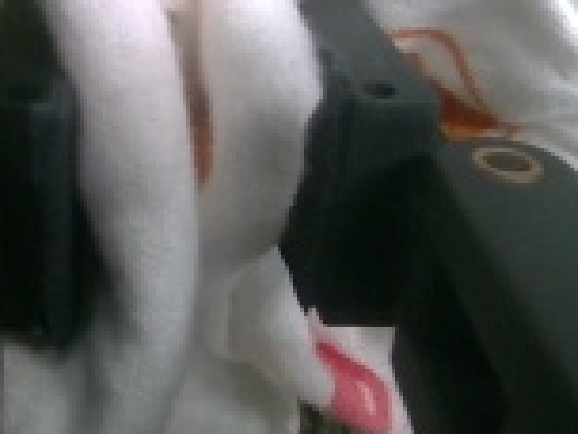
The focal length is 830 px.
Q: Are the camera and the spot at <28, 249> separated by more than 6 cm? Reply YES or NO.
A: YES
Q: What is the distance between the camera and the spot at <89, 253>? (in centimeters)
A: About 8.8 cm from the camera.
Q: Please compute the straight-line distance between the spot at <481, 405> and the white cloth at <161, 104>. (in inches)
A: Somewhere around 1.6 in.
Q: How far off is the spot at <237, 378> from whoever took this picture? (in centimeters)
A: 10.5 cm.
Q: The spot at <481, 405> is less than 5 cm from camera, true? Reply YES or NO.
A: NO
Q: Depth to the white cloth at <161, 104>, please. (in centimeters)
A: Roughly 8.6 cm.
